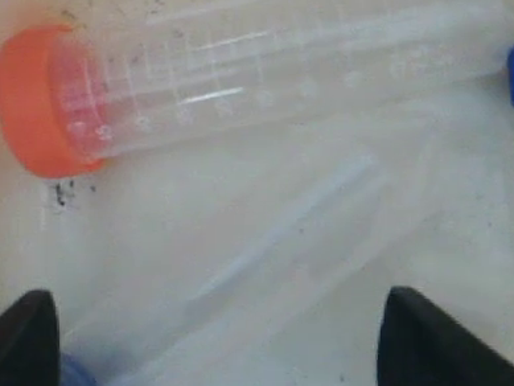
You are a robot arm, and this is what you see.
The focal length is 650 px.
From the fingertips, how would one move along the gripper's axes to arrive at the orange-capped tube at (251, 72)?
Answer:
0.8 centimeters to the right, 3.9 centimeters up, 4.6 centimeters forward
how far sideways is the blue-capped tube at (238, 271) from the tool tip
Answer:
0.5 centimeters to the right
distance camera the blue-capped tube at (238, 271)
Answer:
16.1 centimeters
